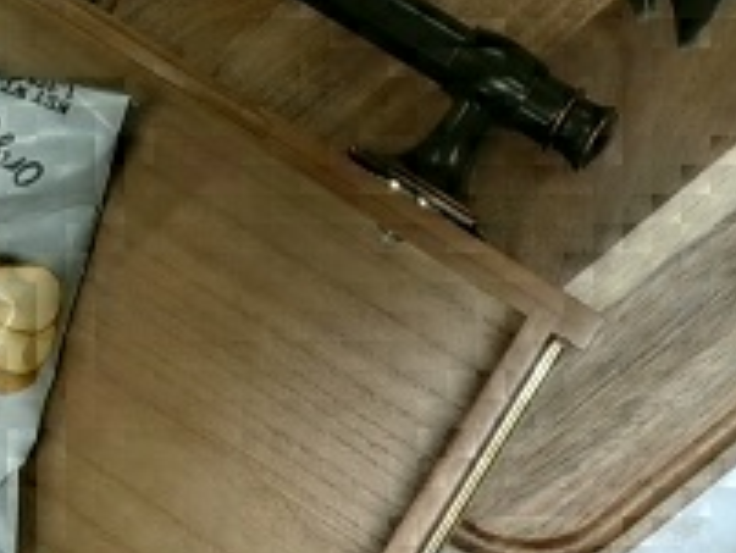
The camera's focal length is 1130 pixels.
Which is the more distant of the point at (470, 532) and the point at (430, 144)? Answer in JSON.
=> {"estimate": "point at (470, 532)"}
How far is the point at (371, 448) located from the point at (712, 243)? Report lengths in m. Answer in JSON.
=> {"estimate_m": 0.150}
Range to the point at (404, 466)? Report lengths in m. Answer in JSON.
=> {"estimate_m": 0.416}
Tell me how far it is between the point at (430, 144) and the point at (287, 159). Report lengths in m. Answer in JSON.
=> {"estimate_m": 0.047}
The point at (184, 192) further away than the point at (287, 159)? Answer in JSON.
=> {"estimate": true}
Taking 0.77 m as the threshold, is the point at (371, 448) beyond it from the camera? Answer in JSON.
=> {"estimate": false}
